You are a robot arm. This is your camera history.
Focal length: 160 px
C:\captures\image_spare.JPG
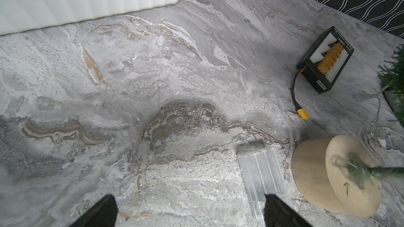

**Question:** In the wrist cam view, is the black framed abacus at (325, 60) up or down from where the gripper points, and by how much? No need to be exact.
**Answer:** Up: 41 mm

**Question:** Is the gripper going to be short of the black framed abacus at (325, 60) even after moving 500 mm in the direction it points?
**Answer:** No

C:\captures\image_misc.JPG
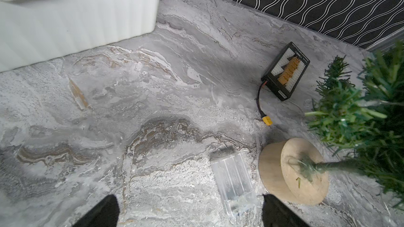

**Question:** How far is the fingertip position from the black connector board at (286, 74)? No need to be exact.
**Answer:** Roughly 354 mm

